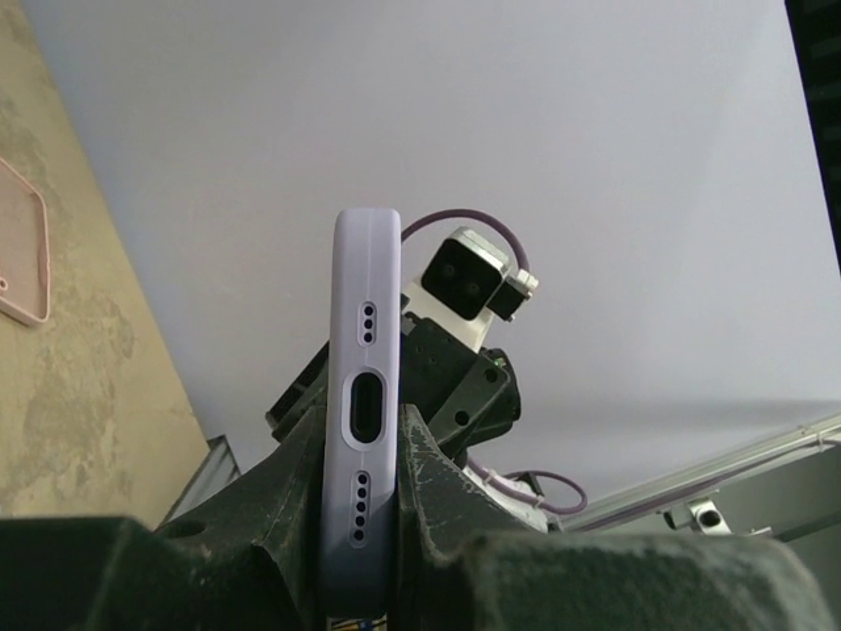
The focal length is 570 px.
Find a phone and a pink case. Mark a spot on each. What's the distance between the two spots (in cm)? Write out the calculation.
Phone: at (362, 391), depth ≈ 9.5 cm
Pink case: at (9, 257), depth ≈ 47.4 cm
Offset across the image ≈ 32.8 cm
Depth offset = 47.4 − 9.5 = 37.9 cm
Straight-line distance = √(offset across the image² + depth offset²) = √(32.8² + 37.9²) = 50.1 cm
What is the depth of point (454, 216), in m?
0.71
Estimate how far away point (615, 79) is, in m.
0.74
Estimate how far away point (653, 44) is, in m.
0.73
